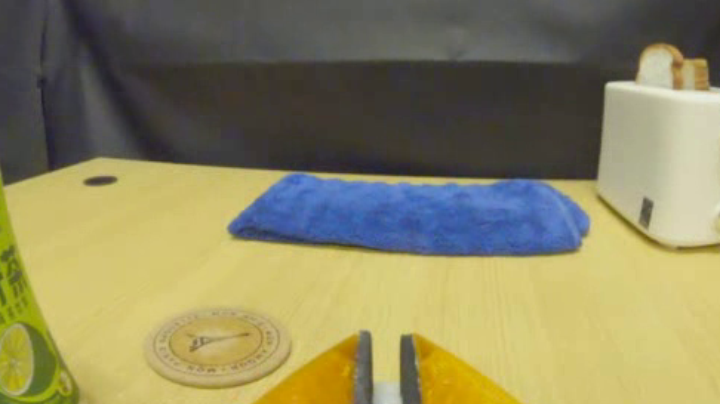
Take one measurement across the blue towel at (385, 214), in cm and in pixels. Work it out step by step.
Real size ≈ 36.8 cm
Endpoints: (245, 210), (589, 221)
Size in pixels = √((589 − 245)² + (221 − 210)²) = 344 px
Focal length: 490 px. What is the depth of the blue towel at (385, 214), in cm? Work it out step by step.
Distance from the camera = focal length × real size ÷ size in pixels = 490 × 36.8 ÷ 344 = 52.4 cm
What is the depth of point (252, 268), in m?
0.401
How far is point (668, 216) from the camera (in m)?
0.412
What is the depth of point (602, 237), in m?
0.454
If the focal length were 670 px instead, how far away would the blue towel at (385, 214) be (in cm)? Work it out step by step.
Distance from the camera = focal length × real size ÷ size in pixels = 670 × 36.8 ÷ 344 = 71.7 cm
